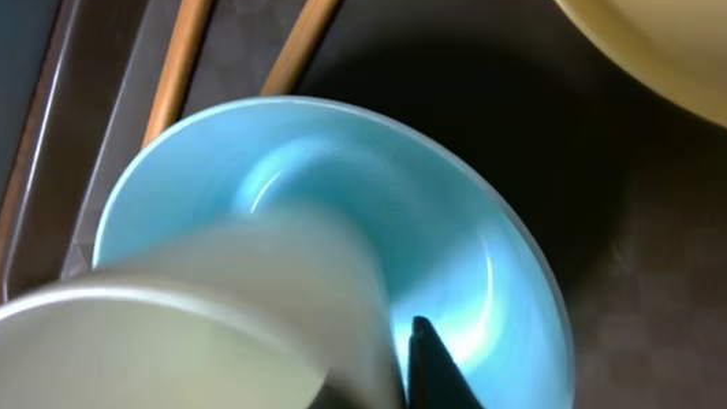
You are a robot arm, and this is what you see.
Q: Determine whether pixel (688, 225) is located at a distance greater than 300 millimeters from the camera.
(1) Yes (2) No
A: (2) No
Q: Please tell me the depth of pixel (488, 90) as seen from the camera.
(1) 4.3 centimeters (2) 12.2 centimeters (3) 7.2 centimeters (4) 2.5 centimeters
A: (2) 12.2 centimeters
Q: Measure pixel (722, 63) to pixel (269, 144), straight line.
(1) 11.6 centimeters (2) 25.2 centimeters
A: (1) 11.6 centimeters
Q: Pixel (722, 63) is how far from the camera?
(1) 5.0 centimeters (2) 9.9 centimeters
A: (2) 9.9 centimeters
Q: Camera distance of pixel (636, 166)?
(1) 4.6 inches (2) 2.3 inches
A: (1) 4.6 inches
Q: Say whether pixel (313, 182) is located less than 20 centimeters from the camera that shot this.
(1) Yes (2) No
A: (1) Yes
